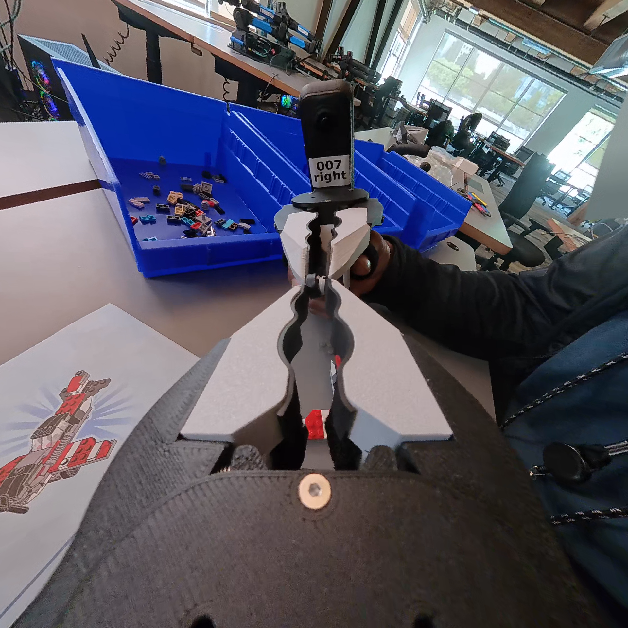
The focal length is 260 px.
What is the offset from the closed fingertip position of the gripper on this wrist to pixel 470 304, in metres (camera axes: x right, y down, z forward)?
(0.208, 0.003, 0.197)

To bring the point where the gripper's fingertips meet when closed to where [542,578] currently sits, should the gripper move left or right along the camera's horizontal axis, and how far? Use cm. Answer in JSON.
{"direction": "right", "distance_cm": 3.6}

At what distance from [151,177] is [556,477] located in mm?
597

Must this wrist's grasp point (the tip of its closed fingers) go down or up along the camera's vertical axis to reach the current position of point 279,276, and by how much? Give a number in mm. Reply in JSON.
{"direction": "up", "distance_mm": 34}

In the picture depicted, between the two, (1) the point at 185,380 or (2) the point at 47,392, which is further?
(2) the point at 47,392

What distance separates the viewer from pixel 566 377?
0.900ft

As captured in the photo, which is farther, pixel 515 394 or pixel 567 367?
pixel 515 394

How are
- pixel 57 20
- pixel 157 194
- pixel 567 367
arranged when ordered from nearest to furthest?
pixel 567 367 → pixel 157 194 → pixel 57 20

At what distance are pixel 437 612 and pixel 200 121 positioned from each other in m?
0.56

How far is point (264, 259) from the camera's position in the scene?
36.0 centimetres

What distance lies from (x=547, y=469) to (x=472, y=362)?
15.9cm

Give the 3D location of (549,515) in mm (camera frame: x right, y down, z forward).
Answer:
(213, 182, 238)

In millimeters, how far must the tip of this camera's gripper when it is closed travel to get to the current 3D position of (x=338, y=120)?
161

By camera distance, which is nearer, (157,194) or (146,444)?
(146,444)

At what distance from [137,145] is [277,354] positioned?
1.602 feet

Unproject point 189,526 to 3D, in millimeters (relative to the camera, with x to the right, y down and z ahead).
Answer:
(-22, 37, 46)

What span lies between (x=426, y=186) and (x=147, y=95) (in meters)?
0.58

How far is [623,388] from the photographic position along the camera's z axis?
0.743ft

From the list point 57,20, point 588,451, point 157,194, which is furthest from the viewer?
point 57,20

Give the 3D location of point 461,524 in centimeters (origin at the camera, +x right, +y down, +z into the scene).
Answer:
(2.6, 3.7, 4.6)

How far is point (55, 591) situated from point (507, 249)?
3.634ft

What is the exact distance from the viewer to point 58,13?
69.57 inches

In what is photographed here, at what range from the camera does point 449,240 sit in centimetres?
69.7

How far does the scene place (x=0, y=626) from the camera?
11.9 centimetres

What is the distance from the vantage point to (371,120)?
4.89m

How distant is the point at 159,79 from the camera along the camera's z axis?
1.83 metres

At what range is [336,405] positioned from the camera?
0.08 meters
